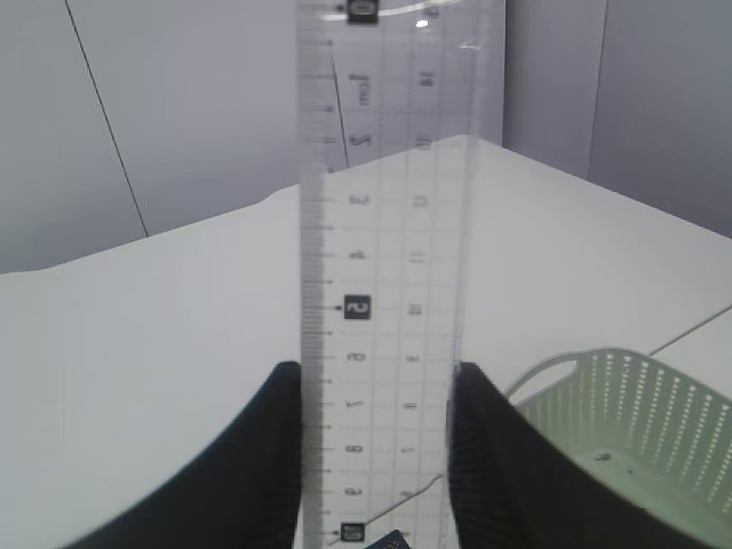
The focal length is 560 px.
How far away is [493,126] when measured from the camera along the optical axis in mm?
1274

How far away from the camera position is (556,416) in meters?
0.435

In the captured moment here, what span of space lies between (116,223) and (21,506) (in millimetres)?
572

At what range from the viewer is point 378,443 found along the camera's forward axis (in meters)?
0.118

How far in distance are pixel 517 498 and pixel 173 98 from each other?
0.949m

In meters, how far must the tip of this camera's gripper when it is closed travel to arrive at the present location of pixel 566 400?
0.358

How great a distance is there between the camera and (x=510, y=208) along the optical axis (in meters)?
0.832

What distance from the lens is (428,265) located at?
4.28 inches

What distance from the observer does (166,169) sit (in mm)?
960

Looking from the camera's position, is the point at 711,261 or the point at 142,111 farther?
the point at 142,111

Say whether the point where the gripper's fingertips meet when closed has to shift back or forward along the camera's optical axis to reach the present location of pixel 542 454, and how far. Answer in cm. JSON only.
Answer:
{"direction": "back", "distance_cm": 3.8}

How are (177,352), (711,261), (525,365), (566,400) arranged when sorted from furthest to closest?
1. (711,261)
2. (177,352)
3. (525,365)
4. (566,400)

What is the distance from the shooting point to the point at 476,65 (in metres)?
0.100

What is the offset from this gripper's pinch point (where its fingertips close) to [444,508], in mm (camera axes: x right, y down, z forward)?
(14, 23, 2)

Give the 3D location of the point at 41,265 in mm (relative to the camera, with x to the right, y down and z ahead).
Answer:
(-529, 16, 924)

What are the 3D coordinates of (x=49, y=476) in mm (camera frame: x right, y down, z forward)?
(-276, 191, 493)

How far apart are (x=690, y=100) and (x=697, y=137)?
2.46 inches

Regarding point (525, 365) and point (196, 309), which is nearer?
point (525, 365)

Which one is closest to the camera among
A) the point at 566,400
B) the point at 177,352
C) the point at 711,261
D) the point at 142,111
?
the point at 566,400

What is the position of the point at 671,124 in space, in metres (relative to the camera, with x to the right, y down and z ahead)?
(0.519, -0.225, 0.967)

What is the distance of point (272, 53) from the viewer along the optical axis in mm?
961

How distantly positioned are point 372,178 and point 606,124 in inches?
43.82

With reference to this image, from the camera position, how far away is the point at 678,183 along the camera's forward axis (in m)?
0.986

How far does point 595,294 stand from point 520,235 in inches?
6.09

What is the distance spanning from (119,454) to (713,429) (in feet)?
1.559

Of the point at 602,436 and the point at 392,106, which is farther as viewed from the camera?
the point at 602,436

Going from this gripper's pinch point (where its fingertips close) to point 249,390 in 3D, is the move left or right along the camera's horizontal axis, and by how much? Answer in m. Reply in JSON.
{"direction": "left", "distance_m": 0.118}
